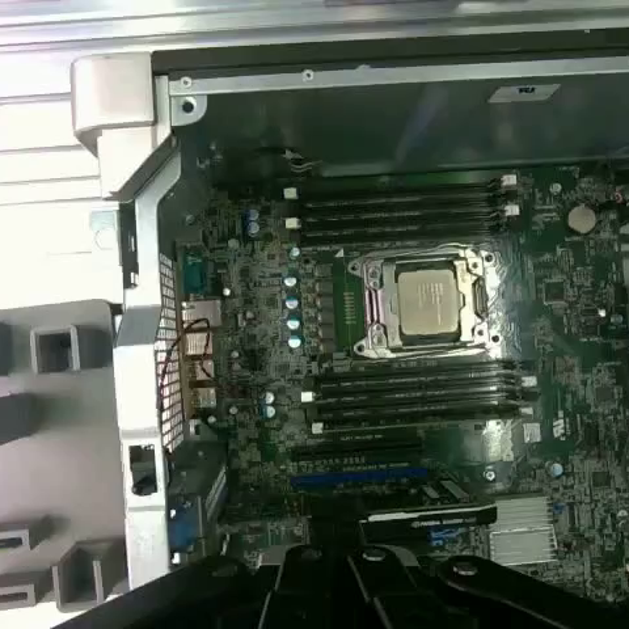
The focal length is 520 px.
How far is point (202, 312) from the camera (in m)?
0.327
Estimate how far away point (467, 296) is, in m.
0.355
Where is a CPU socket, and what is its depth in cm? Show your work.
Pixel: (425, 294)
Edges: (365, 304), (487, 298)
Span in pixels = √((487 - 365)² + (304 - 298)²) = 122 px
Real span ≈ 8.4 cm
Depth = focal length · real span / span in pixels = 520 · 8.4 / 122 = 35.8 cm
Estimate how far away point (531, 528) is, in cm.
34.7
